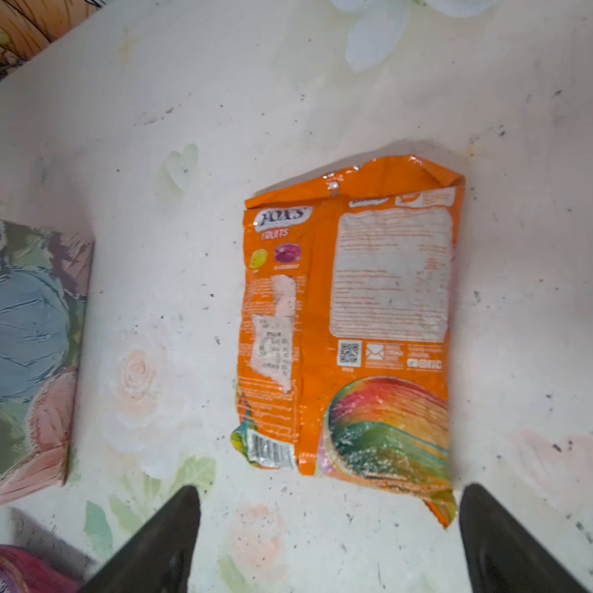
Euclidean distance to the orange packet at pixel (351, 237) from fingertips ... 0.115 meters
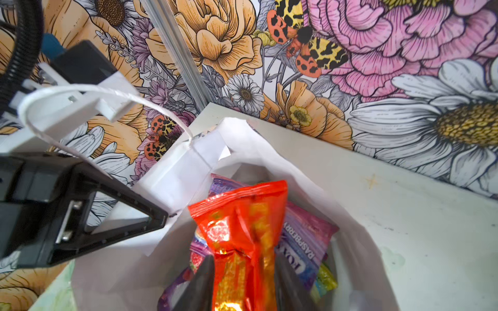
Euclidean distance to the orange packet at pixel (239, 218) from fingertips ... 0.037 meters
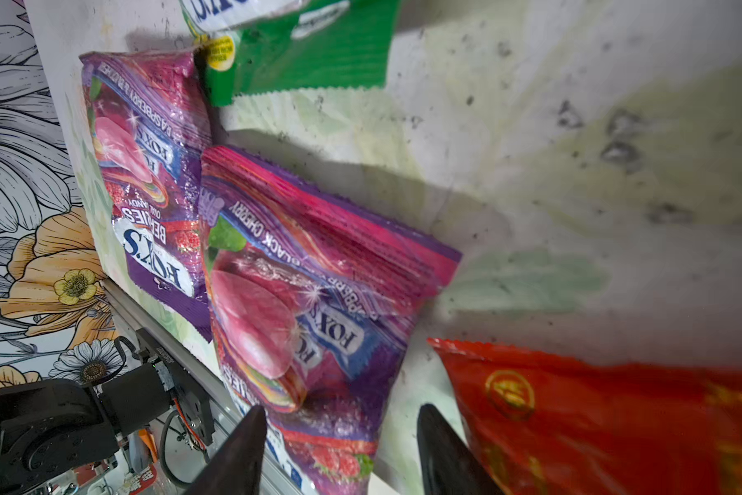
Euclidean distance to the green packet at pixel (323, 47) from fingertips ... 0.108 meters
